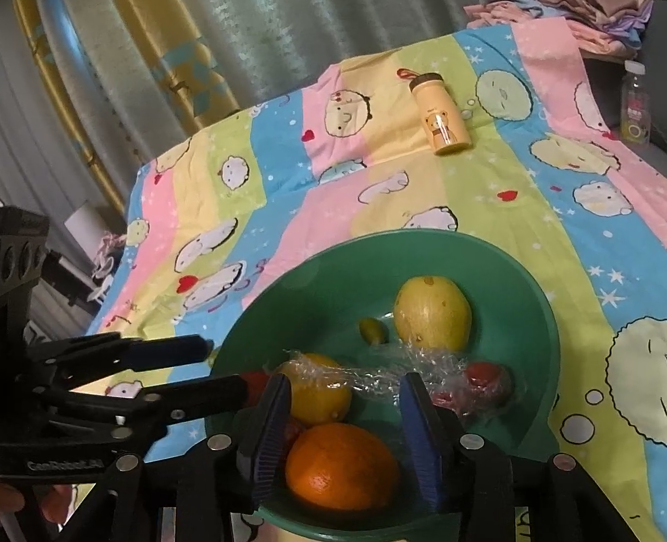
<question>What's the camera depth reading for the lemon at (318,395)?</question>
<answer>18.0 cm</answer>
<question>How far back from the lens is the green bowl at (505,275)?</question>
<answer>16.3 cm</answer>
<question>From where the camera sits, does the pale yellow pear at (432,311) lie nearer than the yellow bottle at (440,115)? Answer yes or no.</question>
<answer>yes</answer>
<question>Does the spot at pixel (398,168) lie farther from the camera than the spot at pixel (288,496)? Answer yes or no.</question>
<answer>yes</answer>
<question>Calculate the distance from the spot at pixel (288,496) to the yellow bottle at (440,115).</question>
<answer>49.6 cm</answer>
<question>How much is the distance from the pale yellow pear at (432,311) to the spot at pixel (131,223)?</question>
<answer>79.1 cm</answer>
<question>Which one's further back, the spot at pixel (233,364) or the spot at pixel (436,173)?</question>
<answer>the spot at pixel (436,173)</answer>
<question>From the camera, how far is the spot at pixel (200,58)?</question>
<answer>81.2 cm</answer>
